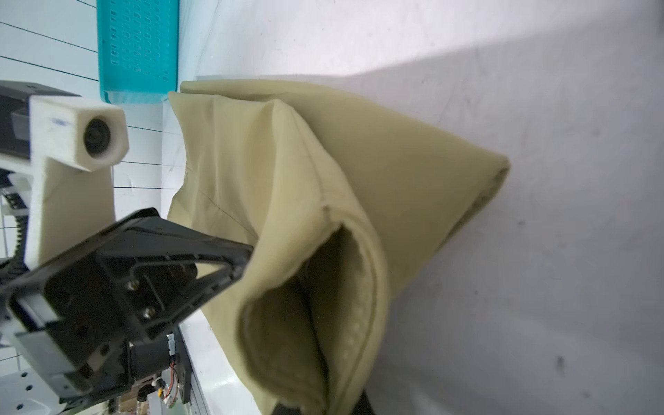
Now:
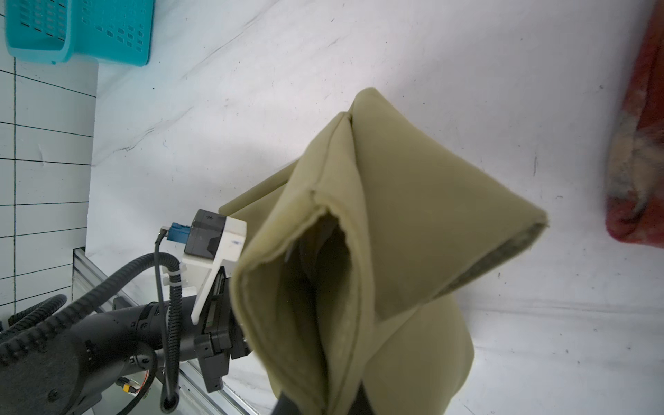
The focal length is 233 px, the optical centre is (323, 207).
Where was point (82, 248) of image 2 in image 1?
hidden
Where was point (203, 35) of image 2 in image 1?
[194, 45]
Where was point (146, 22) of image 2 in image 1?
[168, 55]
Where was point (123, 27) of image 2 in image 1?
[147, 63]
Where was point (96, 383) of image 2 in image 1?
moved
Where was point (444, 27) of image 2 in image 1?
out of view
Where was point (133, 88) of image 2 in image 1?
[172, 117]
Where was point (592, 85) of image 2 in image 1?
out of view
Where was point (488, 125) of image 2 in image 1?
out of view
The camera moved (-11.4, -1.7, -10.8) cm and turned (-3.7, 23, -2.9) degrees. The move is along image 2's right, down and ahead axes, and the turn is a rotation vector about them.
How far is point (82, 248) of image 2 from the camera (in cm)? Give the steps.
In image 1: hidden, so can't triangulate
Depth ≈ 55.6 cm
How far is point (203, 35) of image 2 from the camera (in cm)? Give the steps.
In image 1: (194, 45)
Lens distortion: small, but non-square pixels can throw off triangulation
Depth ≈ 33.0 cm
